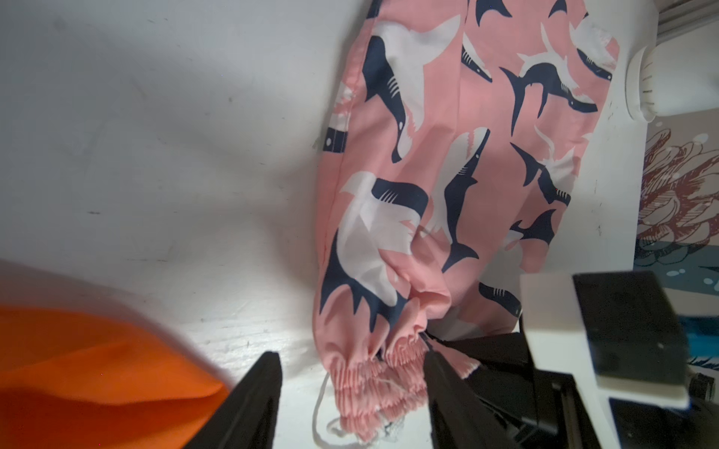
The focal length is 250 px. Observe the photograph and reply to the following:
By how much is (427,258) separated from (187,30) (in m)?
0.178

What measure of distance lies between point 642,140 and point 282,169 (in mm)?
689

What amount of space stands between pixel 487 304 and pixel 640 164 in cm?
52.5

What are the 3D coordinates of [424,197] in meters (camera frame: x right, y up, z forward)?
(0.044, 0.014, 0.165)

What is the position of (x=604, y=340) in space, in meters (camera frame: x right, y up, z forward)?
(0.089, -0.040, 0.090)

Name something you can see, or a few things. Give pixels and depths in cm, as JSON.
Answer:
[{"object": "loose white drawstring", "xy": [315, 416], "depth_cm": 16.8}, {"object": "gathered waistband", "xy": [373, 373], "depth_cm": 14.2}]

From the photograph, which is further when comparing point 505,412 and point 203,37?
point 505,412

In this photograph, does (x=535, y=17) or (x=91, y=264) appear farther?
(x=535, y=17)

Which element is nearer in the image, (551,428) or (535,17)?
(551,428)

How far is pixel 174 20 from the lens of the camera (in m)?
0.120

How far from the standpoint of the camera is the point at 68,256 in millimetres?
107

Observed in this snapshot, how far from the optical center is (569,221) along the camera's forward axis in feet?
1.125

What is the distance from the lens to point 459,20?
0.178m

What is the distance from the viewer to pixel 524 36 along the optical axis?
0.240 m

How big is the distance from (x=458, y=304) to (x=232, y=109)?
0.705ft

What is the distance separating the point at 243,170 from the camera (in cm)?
13.8

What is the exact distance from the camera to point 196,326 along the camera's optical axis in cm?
13.1

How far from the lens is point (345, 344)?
13.6cm
